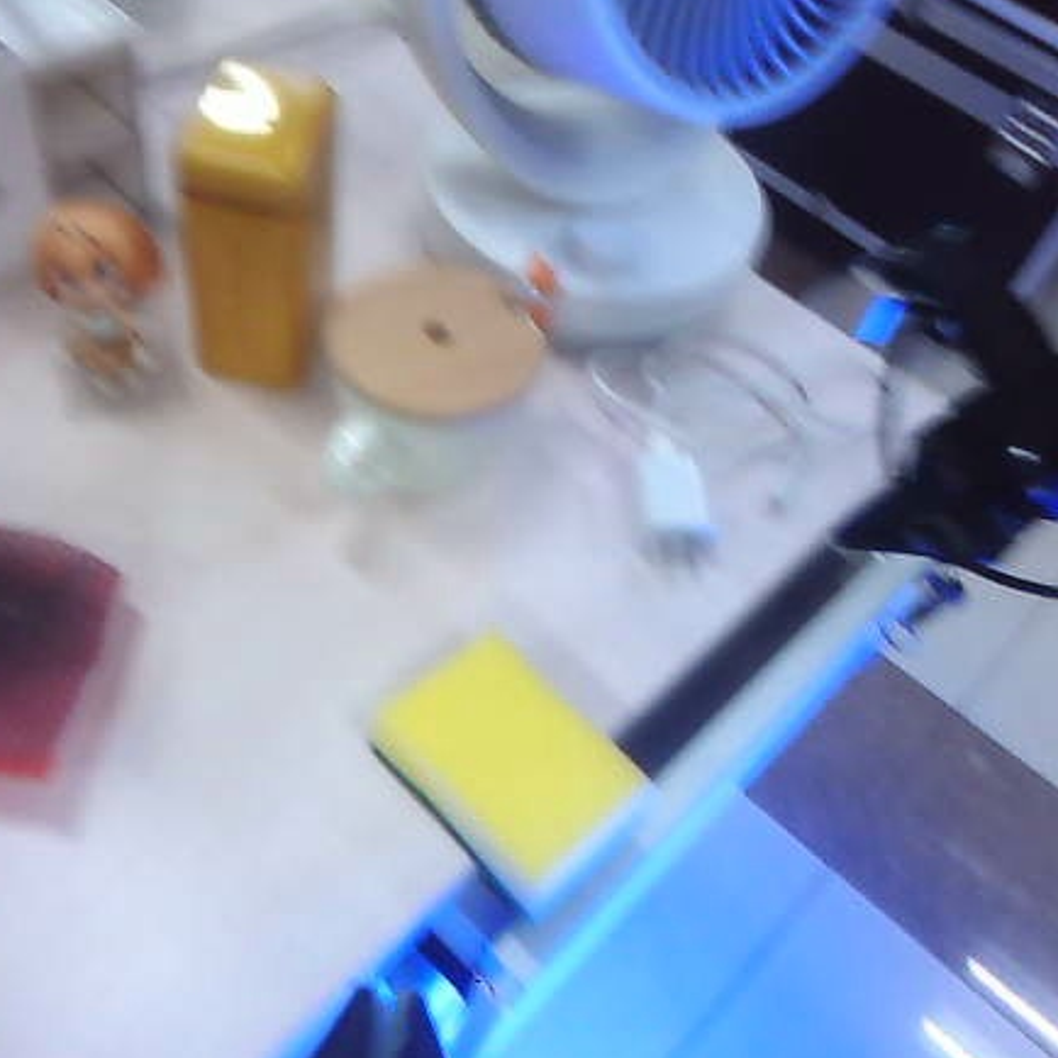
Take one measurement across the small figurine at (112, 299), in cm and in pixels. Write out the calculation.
Real span ~ 8.8 cm
Edges: (68, 200), (146, 374)
Span in pixels = sqrt((146 - 68)**2 + (374 - 200)**2) = 191 px
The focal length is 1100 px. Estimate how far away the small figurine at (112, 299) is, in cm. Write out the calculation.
Depth = focal length * real span / span in pixels = 1100 * 8.8 / 191 = 50.7 cm
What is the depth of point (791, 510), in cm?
59.3
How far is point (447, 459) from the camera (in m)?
0.528
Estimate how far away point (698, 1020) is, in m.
1.183
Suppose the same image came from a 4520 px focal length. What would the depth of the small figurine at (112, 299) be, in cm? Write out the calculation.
Depth = focal length * real span / span in pixels = 4520 * 8.8 / 191 = 208.3 cm
